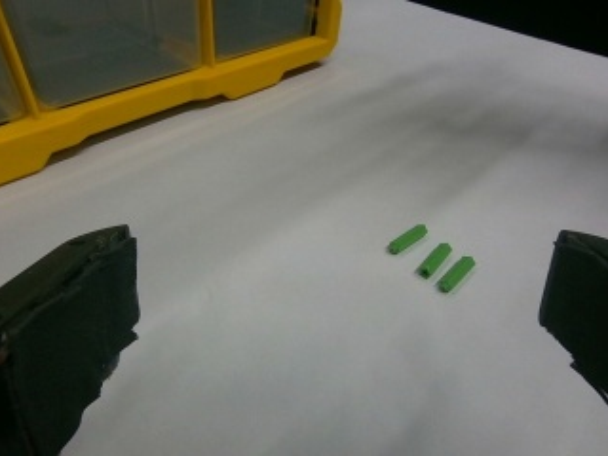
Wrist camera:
est. distance the point at (536, 312) to the point at (173, 291) (centimeters): 16.2
the point at (365, 312) camera distance (centimeters): 17.7
range to the point at (88, 363) (centimeters): 6.7
